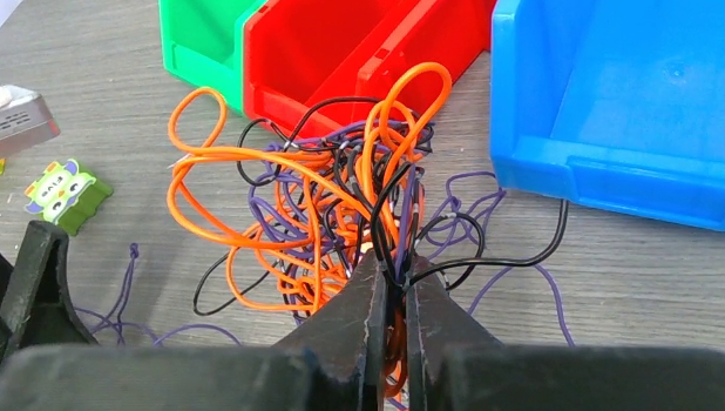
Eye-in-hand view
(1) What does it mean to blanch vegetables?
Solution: Boil briefly, then cool in ice water
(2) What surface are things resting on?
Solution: They are on a grey surface with a wood-grain look.
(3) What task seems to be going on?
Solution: A gripper is picking up a tangled bunch of cords.
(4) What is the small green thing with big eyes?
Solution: An owl-like toy or eraser
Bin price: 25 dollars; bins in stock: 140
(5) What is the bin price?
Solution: 25 dollars
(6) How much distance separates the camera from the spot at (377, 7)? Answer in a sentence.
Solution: The spot at (377, 7) appears at a camera distance of 16.0 inches.
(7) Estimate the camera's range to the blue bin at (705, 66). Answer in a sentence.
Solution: From the viewpoint of this photo, the blue bin at (705, 66) is 11.3 inches away.
